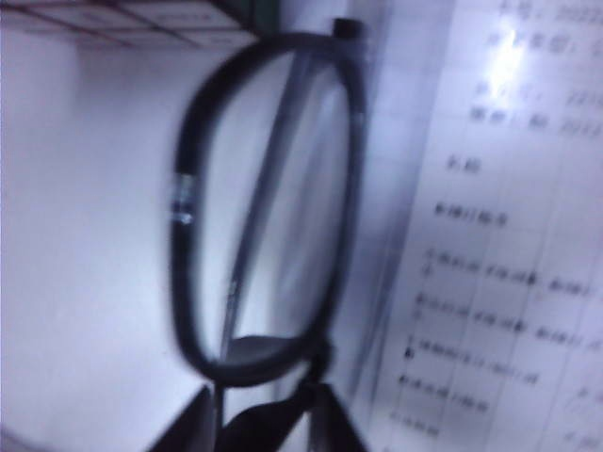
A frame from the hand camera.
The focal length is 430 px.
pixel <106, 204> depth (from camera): 12.2cm.
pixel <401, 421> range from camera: 10.9cm.
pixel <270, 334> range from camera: 10.8cm.
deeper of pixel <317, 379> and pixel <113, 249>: Pixel <113, 249>.
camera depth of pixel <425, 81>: 9.2cm.
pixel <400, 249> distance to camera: 10.1cm.
